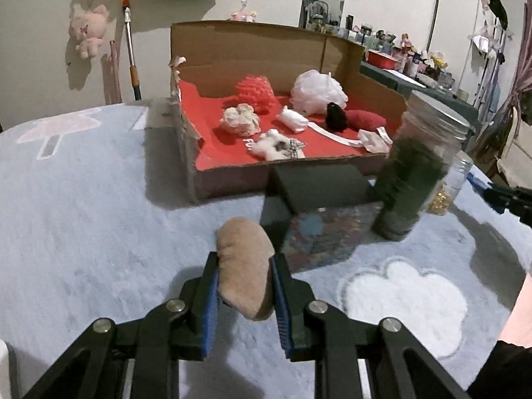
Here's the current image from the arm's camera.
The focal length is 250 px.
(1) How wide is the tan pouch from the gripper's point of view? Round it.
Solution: 0.02 m
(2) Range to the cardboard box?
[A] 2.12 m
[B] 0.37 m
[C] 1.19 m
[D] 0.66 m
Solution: B
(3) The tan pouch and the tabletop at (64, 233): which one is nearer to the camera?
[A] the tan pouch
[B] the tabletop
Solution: A
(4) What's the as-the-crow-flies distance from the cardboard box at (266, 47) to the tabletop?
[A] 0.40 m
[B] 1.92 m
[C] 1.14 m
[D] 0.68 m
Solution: A
